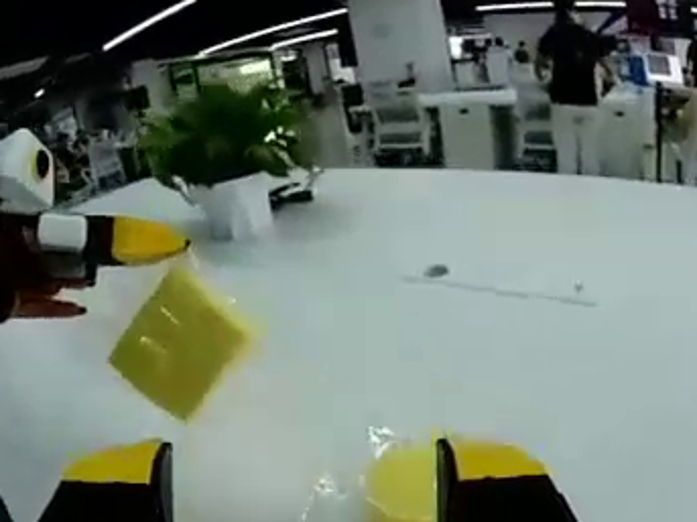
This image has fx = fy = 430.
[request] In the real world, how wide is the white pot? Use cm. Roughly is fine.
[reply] 14
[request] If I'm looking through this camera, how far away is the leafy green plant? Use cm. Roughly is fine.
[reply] 79
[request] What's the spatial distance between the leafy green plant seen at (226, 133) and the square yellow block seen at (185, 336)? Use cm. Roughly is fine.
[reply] 61
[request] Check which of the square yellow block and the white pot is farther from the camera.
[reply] white pot
